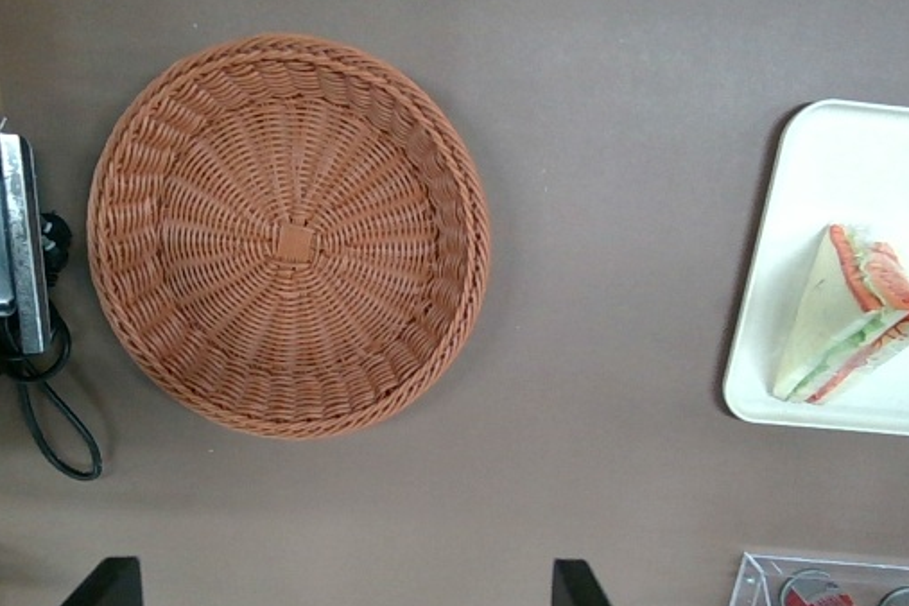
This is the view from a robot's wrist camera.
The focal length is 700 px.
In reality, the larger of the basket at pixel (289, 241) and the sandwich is the basket.
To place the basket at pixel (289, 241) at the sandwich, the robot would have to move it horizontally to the right in the image.
